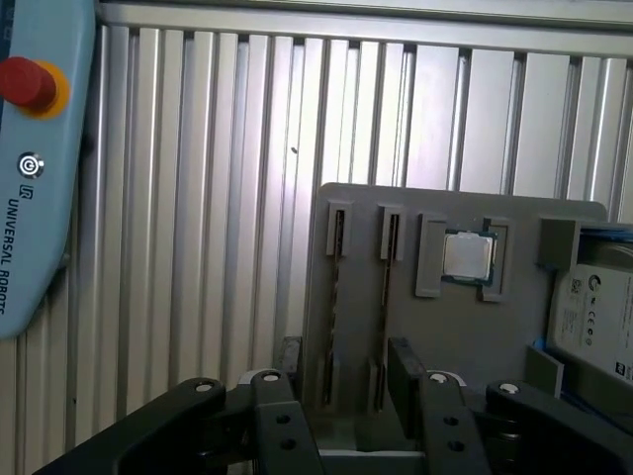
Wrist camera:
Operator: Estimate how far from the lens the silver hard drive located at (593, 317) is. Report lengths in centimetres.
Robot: 23.3 cm.
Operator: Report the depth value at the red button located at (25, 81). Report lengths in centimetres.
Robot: 23.1 cm.
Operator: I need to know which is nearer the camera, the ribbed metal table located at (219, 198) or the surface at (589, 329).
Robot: The surface at (589, 329).
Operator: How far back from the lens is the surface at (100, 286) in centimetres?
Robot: 29.7 cm.
